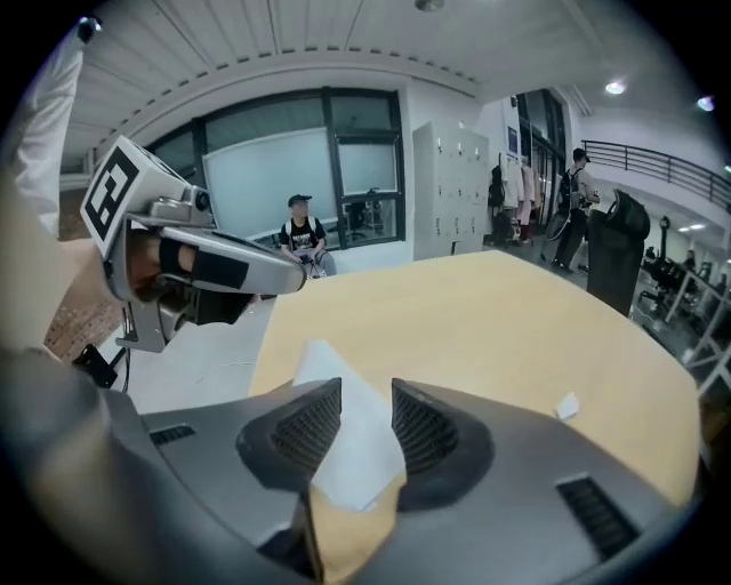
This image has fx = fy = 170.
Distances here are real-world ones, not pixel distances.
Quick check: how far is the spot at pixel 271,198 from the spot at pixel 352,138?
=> Around 123.5 cm.
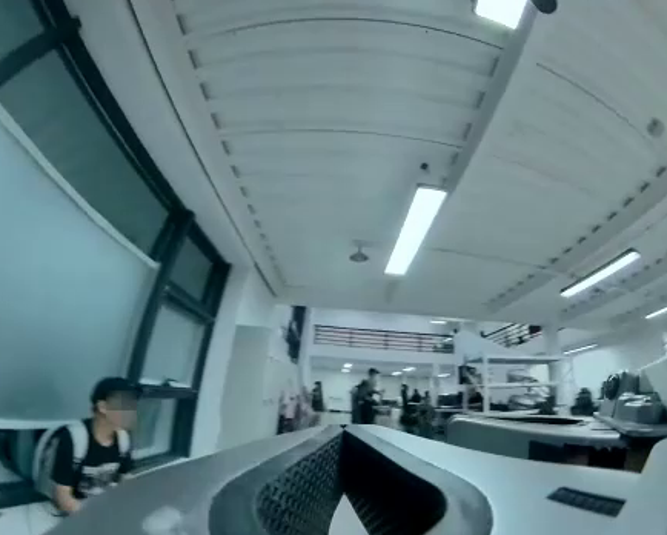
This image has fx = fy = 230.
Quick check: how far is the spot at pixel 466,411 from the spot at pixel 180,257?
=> Around 417.3 cm.
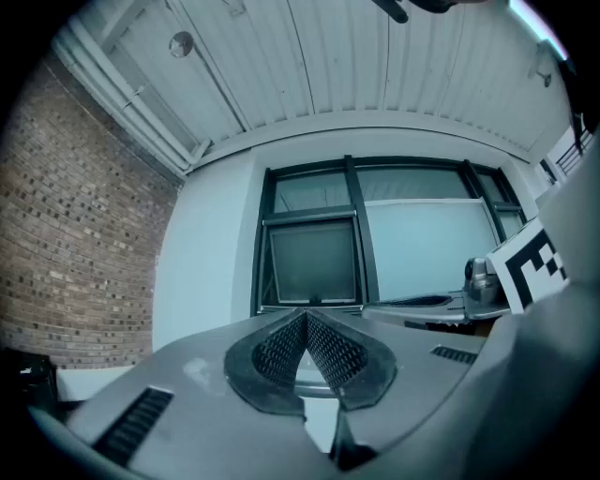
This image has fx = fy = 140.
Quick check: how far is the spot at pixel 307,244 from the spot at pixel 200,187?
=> Around 113.4 cm.
